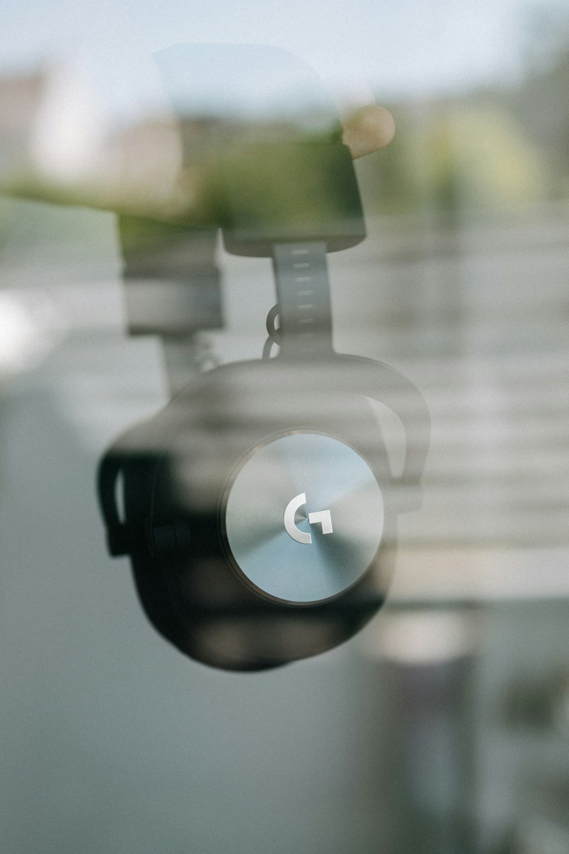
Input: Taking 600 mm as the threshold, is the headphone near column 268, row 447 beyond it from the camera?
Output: no
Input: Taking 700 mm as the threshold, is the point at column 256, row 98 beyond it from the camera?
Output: no
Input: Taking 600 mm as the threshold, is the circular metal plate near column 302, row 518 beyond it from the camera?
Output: no
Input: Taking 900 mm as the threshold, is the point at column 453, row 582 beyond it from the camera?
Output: no
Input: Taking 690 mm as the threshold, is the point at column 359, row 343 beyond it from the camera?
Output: no
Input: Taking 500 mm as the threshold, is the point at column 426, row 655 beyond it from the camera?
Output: no
